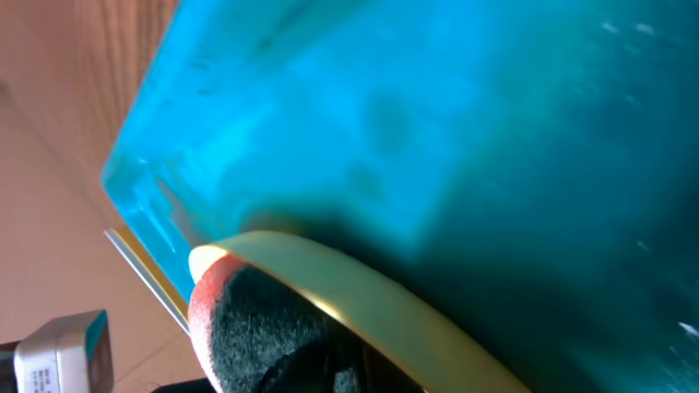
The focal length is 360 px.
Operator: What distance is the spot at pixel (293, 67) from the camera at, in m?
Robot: 0.069 m
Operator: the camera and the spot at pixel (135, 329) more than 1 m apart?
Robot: no
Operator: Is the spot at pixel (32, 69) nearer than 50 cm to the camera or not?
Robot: yes
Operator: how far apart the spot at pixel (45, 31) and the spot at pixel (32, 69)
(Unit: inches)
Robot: 5.0 in
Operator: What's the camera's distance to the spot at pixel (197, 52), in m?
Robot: 0.086 m
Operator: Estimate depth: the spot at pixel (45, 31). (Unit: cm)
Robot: 19.3 cm
